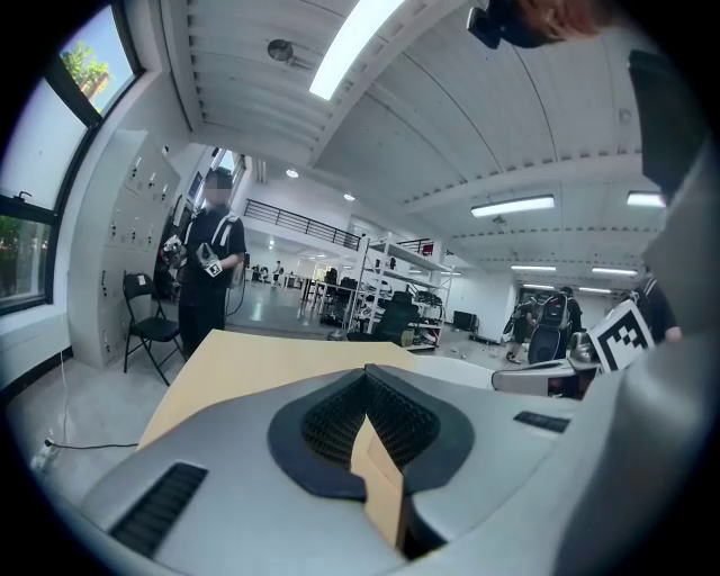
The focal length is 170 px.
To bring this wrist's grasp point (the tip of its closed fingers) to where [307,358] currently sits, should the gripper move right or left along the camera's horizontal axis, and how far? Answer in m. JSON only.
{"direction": "left", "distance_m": 0.215}

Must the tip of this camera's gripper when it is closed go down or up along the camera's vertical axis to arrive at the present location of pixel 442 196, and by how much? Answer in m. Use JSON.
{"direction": "up", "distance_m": 1.451}

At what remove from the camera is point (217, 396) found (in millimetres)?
269

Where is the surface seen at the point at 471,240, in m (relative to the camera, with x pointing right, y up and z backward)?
(2.609, 1.097, -3.560)

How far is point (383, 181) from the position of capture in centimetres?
246.3

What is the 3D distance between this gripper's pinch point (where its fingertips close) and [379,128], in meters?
2.270

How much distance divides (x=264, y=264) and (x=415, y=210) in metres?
3.955

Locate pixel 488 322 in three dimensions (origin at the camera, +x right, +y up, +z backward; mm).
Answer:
(3988, -1138, -4573)

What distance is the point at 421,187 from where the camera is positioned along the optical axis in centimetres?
236.8

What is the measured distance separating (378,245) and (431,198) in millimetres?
1182

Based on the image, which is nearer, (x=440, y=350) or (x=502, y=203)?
(x=502, y=203)

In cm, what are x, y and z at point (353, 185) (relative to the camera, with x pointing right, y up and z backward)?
(-13.1, 161.8, -247.6)

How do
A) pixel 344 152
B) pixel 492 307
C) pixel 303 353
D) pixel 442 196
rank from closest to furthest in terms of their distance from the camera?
1. pixel 303 353
2. pixel 344 152
3. pixel 442 196
4. pixel 492 307

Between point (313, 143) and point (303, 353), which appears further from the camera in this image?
point (313, 143)

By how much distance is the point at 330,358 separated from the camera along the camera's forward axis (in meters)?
0.656

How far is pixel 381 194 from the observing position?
2768 mm

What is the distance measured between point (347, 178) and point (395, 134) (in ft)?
3.510

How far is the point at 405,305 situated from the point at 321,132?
94.67 inches

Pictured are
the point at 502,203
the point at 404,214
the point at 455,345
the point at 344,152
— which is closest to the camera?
the point at 502,203

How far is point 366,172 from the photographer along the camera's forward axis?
2326 millimetres

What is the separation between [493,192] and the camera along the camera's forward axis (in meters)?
1.850

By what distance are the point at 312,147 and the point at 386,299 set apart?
2.408 m

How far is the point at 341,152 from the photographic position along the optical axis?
196.4 cm

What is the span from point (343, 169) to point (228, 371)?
2838 mm

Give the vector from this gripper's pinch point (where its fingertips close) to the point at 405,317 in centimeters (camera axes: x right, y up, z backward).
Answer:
(51.4, -32.6, -187.4)

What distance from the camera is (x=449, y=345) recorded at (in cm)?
372.5
